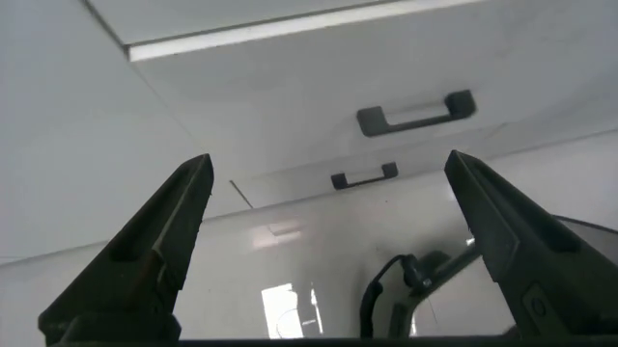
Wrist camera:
camera-to-pixel column 304, row 106 distance: 283 millimetres
camera-to-pixel column 114, row 256 distance: 80 millimetres
camera-to-pixel column 603, row 38 distance: 285 millimetres
camera-to-pixel column 534, row 226 distance: 87 millimetres
camera-to-pixel column 256, row 134 distance: 311 millimetres
camera-to-pixel column 223, row 284 distance: 641 millimetres
pixel column 474, row 226 depth from viewpoint: 109 millimetres
measured distance pixel column 304, row 106 to pixel column 223, row 284: 486 millimetres
